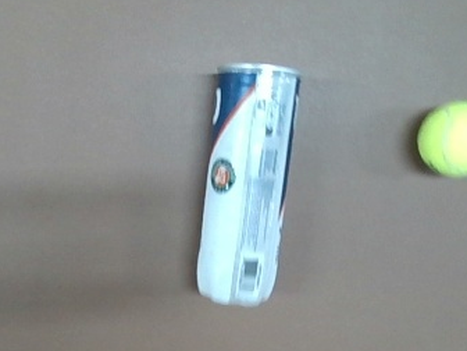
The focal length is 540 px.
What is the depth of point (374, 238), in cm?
54.6
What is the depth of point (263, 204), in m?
0.467
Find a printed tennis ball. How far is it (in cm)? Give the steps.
Position in the image: (460, 133)
Endpoints: (459, 100), (459, 176)
Apparent size = 176 - 100 = 76 px
Actual size ~ 6.6 cm
Distance from the camera = focal length * actual size / apparent size = 540 * 6.6 / 76 = 46.9 cm
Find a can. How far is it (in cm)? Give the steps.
Position in the image: (256, 95)
Endpoints: (234, 303), (260, 64)
Apparent size = sqrt((260 - 234)**2 + (303 - 64)**2) = 240 px
Actual size ~ 20.7 cm
Distance from the camera = focal length * actual size / apparent size = 540 * 20.7 / 240 = 46.6 cm
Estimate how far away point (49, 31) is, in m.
0.504
